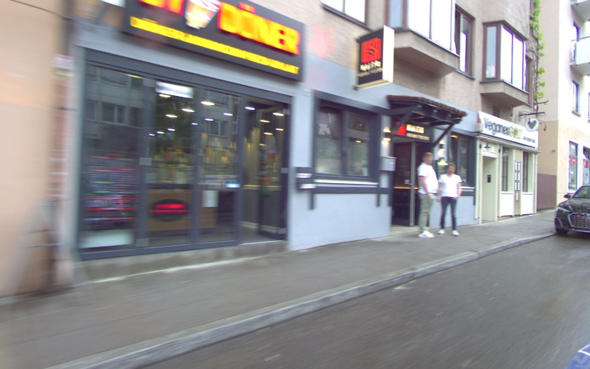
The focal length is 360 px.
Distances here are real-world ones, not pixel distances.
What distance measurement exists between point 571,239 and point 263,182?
7.61 meters

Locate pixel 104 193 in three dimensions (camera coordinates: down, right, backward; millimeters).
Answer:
(103, -2390, -4544)

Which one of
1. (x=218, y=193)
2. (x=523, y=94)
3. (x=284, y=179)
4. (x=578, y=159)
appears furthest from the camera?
(x=578, y=159)

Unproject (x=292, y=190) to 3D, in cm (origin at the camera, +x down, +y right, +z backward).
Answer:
(10, -4, -634)

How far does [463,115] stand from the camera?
28.2 feet

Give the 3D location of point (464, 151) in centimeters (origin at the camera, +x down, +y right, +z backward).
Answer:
(-98, 527, -1098)

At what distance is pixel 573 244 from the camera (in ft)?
26.3

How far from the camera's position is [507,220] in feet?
38.1

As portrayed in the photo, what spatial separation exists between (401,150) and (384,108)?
5428 millimetres

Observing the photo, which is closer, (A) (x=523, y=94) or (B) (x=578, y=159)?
(A) (x=523, y=94)

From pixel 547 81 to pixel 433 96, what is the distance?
1135 cm

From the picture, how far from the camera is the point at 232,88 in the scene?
5.52 m

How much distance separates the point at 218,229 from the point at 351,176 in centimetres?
290

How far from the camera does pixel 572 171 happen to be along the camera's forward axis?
17.1 meters

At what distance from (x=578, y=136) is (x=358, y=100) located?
1697 cm

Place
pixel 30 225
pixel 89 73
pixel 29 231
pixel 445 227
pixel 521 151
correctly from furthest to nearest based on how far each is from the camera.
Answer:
pixel 521 151 → pixel 445 227 → pixel 89 73 → pixel 30 225 → pixel 29 231

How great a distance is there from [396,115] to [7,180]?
702 cm

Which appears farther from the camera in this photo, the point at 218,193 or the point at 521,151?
the point at 521,151

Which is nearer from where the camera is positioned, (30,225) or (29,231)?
(29,231)

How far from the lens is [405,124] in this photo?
833 centimetres

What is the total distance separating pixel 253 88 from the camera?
5.84 meters

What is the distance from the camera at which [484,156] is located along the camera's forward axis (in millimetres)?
12099

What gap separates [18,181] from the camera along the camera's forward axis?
13.0 feet
